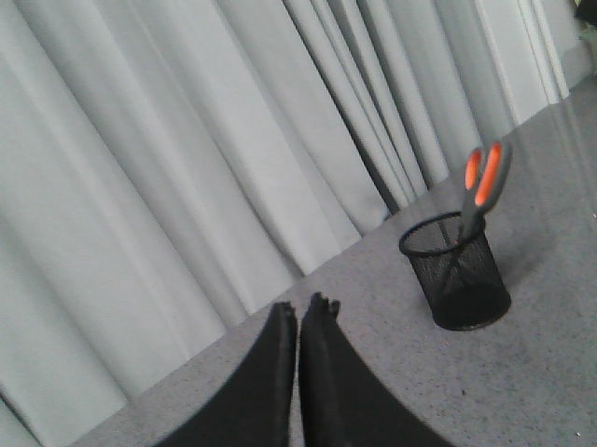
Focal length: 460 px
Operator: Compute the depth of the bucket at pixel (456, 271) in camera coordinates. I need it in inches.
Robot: 18 inches
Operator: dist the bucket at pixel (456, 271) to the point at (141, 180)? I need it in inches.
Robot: 17 inches
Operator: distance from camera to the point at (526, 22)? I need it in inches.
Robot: 39 inches
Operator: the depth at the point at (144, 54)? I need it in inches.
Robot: 25 inches
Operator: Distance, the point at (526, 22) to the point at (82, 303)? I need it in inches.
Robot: 40 inches
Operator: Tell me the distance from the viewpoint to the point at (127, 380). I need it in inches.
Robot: 25 inches
